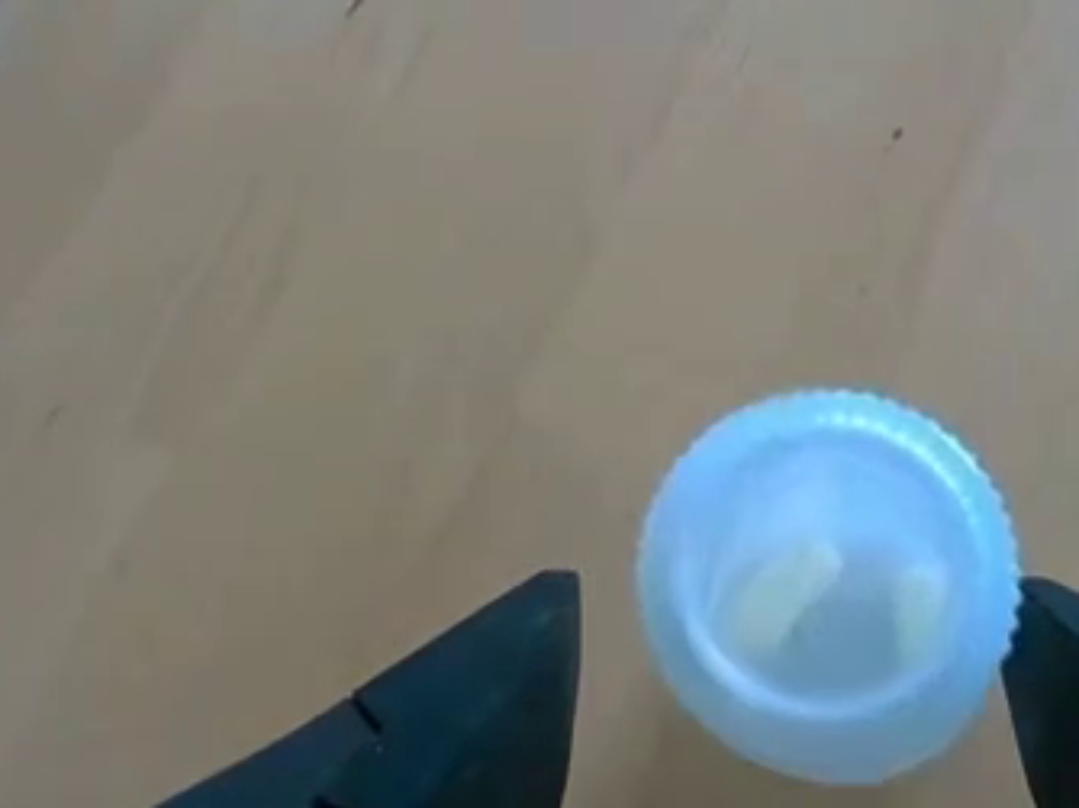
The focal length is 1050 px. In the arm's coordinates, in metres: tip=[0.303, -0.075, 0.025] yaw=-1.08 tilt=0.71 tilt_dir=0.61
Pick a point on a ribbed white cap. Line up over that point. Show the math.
Ribbed white cap: pixel (829, 587)
Spot straight below the gripper: (782, 610)
Offset right in the image ≈ 0.005 m
Offset up in the image ≈ 0.001 m
Image right, in the arm's axes = (cos(yaw), sin(yaw)) = (cos(-1.08), sin(-1.08)) = (0.471, -0.882)
Image up, in the arm's axes = (-sin(yaw), cos(yaw)) = (0.882, 0.471)
Move = offset right * image right + offset up * image up = 0.005 * (0.471, -0.882) + 0.001 * (0.882, 0.471) = (0.003, -0.004) m
Goal = tip + move = (0.303, -0.075) + (0.003, -0.004) = (0.306, -0.079) m
Distance to move = sqrt(0.003^2 + (-0.004)^2) = 0.005 m
Lined up to begin with (within 0.02 m)? 0.005 < 0.02, so yes
